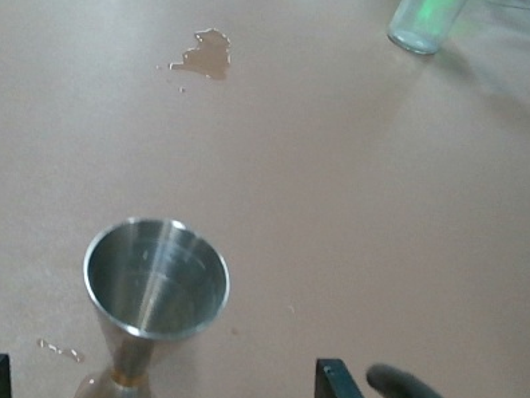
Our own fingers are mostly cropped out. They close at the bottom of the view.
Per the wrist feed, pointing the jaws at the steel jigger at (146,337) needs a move up.
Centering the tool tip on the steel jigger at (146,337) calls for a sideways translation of 0.004 metres left.
